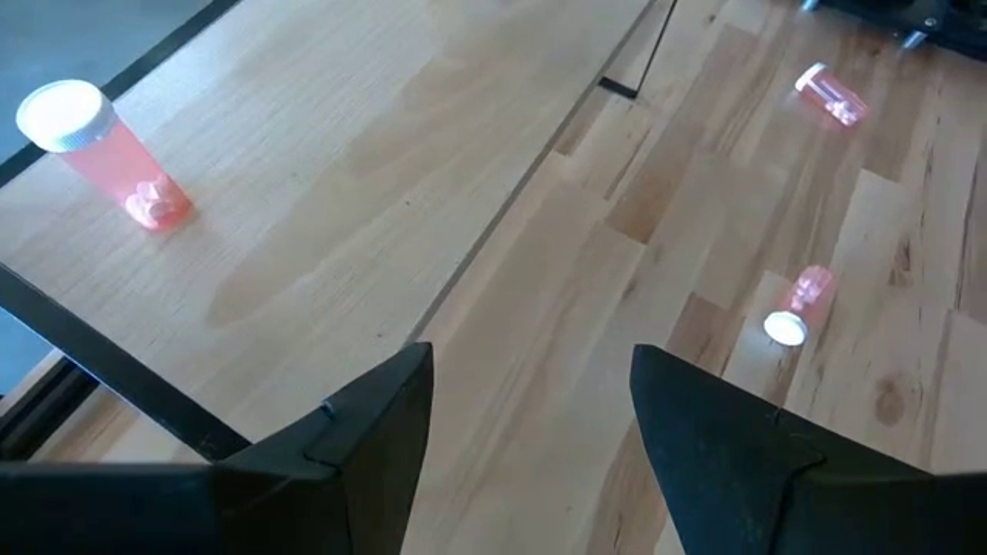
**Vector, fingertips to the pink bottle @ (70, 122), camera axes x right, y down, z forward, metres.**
(-0.151, -0.072, 0.054)

